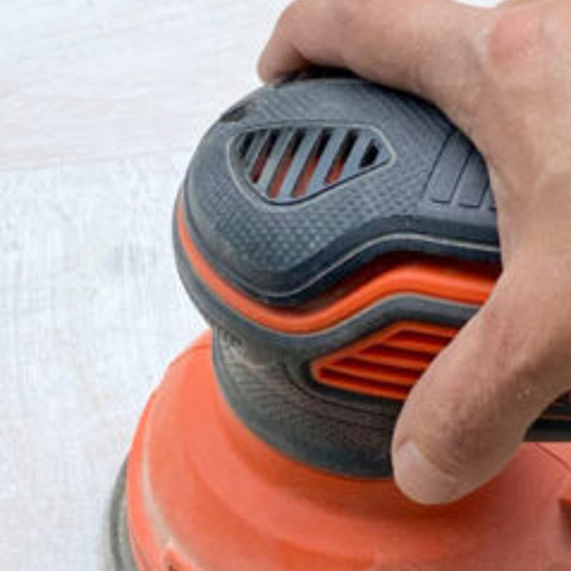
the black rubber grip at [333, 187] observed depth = 62cm.
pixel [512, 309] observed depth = 58cm.
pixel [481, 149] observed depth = 61cm.
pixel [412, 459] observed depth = 61cm.
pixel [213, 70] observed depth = 86cm.
